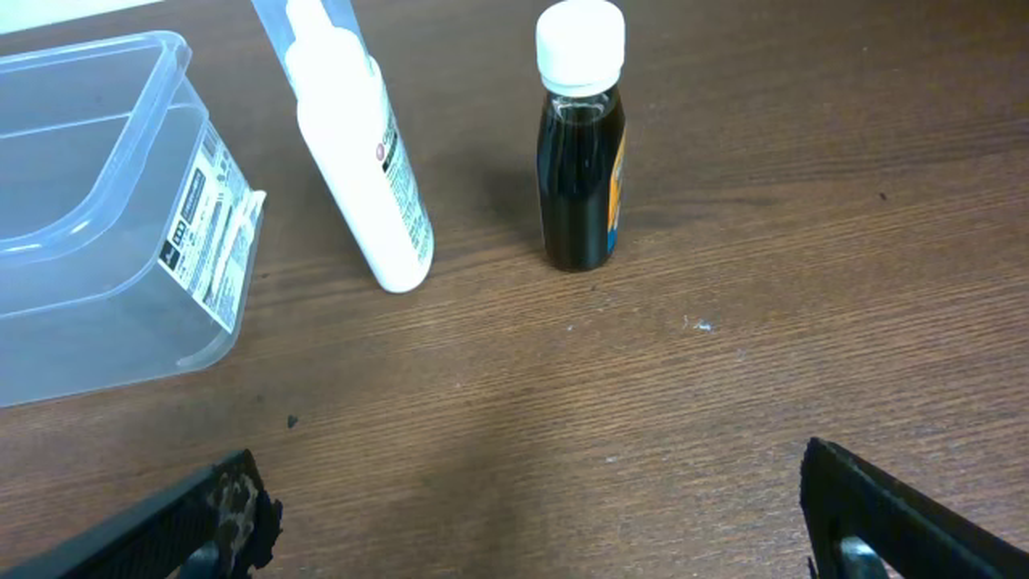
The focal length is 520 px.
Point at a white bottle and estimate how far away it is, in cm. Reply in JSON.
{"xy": [344, 113], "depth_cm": 18.2}
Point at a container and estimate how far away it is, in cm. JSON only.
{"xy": [131, 203], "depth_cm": 19.5}
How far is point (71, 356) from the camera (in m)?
0.229
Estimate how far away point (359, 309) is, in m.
0.254
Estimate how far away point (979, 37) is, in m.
0.320
